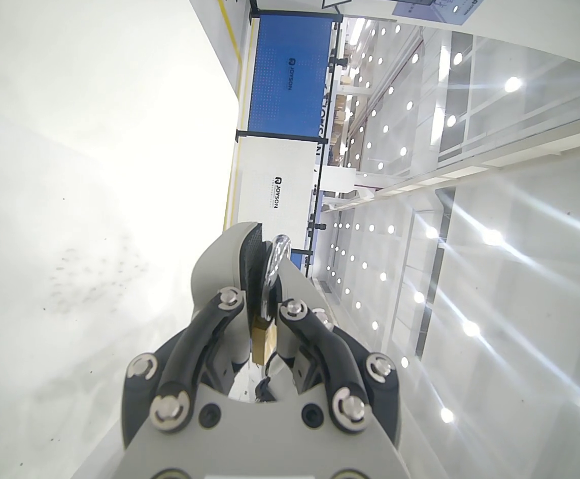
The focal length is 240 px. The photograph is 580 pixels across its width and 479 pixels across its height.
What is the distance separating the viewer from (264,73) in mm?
3538

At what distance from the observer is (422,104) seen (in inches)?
216.59

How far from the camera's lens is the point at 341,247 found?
8.587 meters

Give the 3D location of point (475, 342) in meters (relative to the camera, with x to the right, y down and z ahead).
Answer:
(3.738, 2.064, 4.938)

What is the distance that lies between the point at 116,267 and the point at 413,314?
7176 mm

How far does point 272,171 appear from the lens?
143.55 inches

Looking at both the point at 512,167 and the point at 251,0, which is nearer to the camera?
the point at 251,0

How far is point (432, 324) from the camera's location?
5.870 m

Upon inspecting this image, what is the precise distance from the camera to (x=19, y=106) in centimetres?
13.4

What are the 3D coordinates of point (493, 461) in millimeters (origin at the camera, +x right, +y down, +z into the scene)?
(3898, 4198, 4241)

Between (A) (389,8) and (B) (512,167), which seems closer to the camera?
(A) (389,8)

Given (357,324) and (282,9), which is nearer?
(282,9)

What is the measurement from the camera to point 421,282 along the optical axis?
6188mm

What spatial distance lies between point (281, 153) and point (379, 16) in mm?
2057

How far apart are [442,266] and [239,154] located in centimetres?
506.6

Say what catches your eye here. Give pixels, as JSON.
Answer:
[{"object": "shackle", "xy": [274, 265]}]

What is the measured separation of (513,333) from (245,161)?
5.505 meters

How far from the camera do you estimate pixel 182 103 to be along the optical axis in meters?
0.361
